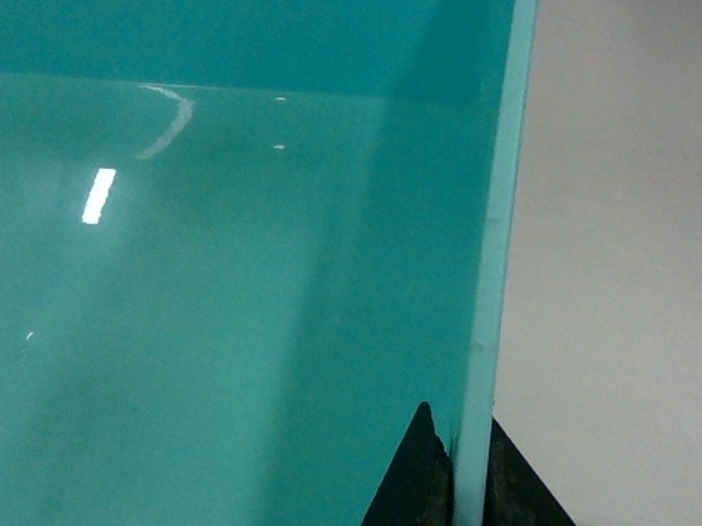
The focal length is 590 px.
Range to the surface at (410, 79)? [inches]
Roughly 8.0 inches
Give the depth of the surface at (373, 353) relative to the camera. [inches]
Roughly 7.2 inches
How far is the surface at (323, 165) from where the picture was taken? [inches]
Roughly 8.3 inches
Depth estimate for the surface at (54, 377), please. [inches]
Roughly 7.9 inches
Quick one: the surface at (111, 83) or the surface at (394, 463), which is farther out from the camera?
The surface at (111, 83)
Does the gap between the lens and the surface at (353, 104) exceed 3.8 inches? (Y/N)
Y
